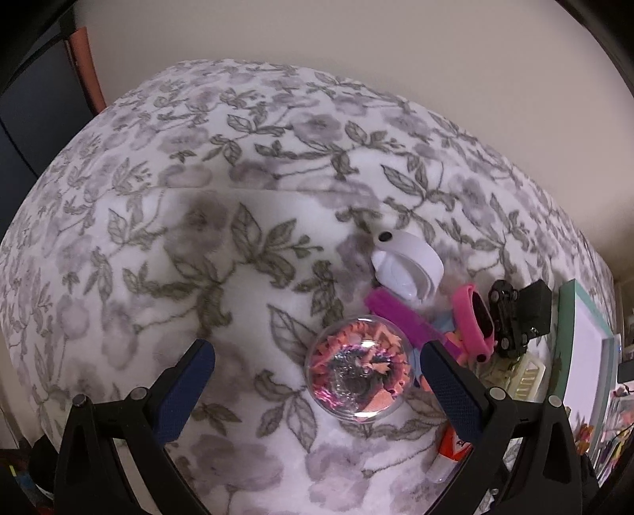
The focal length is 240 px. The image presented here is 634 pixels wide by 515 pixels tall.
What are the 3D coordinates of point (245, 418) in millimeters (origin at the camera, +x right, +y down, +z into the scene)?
(-48, 100, 140)

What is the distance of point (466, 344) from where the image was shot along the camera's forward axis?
14.9 cm

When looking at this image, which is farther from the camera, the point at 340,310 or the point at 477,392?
the point at 340,310

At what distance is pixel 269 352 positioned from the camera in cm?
16.0

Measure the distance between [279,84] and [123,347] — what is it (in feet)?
1.344

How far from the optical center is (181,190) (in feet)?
0.646

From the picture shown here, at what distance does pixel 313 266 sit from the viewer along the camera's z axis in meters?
0.188

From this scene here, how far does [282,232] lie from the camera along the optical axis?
19.6cm

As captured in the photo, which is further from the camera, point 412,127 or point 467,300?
point 412,127

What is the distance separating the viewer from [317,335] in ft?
0.552

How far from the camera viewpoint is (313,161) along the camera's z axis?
23.3cm

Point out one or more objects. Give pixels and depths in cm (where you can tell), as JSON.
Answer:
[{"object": "white round cap", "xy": [410, 264]}, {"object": "magenta bar", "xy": [396, 317], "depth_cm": 16.2}, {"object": "grey-flowered white blanket", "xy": [198, 238], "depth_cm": 18.7}]

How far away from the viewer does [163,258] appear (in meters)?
0.177

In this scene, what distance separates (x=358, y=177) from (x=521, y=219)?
9.35 inches

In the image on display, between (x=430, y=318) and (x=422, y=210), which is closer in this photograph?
(x=430, y=318)

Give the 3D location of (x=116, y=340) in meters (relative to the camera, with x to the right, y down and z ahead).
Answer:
(-0.166, 0.057, 0.146)

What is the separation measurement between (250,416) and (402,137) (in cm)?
34.0

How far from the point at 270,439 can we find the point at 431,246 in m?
0.205
